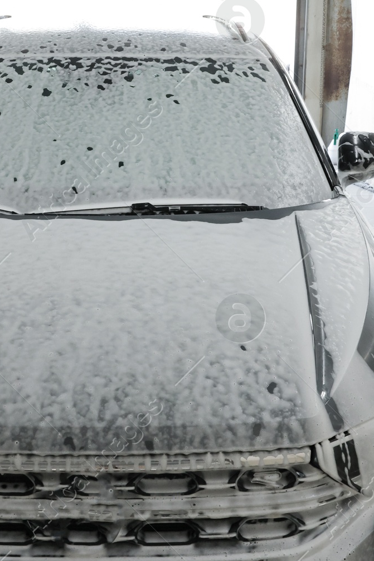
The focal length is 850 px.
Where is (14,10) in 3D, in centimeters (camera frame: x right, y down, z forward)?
(-164, -257, 782)

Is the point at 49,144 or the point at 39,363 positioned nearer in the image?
the point at 39,363

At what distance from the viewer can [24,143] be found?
225 cm

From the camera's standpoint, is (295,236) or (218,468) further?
(295,236)

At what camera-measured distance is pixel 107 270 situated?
1.81m

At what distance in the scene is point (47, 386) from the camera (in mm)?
1497

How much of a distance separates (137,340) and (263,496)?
1.13ft

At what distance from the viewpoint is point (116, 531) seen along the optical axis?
1417 mm

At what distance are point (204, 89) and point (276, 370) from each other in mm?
1107

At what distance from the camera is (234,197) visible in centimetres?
218

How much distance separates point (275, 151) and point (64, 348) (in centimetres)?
100

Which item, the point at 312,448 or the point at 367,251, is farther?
the point at 367,251

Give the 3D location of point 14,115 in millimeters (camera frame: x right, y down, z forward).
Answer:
(-477, -458, 2310)

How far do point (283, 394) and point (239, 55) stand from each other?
136 centimetres

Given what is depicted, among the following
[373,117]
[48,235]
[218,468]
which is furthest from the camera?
[373,117]

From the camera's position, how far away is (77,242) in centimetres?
193

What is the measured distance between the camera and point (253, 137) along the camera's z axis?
2334 mm

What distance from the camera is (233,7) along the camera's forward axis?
26.2 feet

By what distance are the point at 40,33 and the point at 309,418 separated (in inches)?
63.2

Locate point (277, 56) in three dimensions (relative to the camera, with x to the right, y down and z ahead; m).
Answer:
(0.29, -0.71, 2.70)

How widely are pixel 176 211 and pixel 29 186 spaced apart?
1.25 ft

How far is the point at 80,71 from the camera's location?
244 centimetres

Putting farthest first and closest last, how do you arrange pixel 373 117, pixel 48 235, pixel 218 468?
pixel 373 117, pixel 48 235, pixel 218 468
